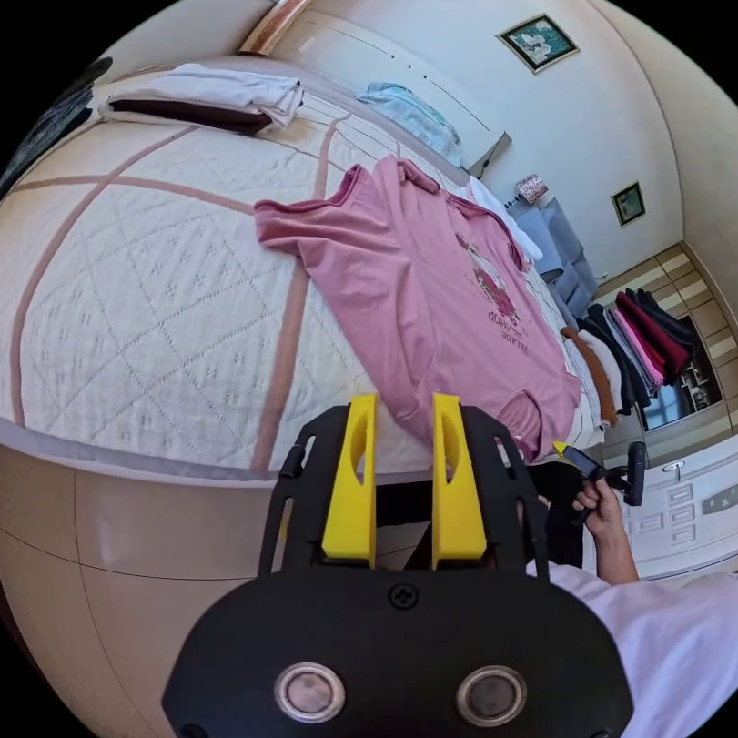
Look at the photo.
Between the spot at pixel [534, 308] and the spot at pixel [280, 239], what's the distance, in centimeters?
around 59.7 centimeters

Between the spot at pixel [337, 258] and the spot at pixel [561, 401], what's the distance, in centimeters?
around 49.2 centimeters

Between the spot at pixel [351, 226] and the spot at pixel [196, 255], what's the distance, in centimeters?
around 13.2 centimeters

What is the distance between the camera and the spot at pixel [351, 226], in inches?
around 8.3 inches

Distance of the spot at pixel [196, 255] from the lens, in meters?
around 0.134 meters

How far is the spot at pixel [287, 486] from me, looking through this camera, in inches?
around 3.0 inches

